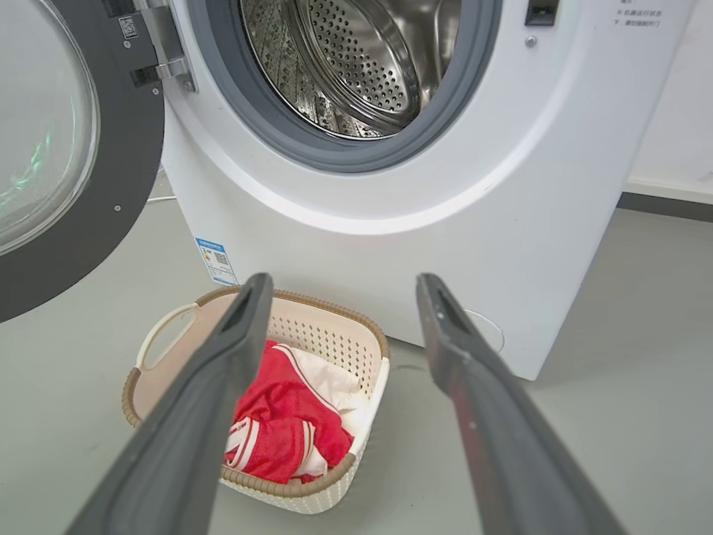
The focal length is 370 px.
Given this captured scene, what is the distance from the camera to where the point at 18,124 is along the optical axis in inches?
14.14

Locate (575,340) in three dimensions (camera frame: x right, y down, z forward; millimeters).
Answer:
(368, 123, 630)

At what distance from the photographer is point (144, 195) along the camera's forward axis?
488mm

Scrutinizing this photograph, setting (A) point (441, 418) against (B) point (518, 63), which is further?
(A) point (441, 418)

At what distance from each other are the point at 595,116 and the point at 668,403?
47.2cm

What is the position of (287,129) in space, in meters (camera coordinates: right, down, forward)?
(-0.092, -0.183, 0.478)

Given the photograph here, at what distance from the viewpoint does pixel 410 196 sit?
446 mm

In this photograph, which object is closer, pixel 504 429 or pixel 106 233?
pixel 504 429

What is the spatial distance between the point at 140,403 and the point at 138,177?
0.290 m

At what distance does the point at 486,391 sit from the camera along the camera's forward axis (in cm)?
7.5

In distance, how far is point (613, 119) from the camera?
30.1 centimetres

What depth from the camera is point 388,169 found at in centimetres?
43.7

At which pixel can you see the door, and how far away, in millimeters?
(116, 148), 435 millimeters

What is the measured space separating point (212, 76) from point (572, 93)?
0.405 m

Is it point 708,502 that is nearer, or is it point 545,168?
point 545,168

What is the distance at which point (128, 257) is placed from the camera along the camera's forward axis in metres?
0.891

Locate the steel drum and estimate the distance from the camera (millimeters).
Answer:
(347, 59), 739 millimeters

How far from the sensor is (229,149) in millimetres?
517

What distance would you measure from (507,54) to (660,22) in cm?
10.6
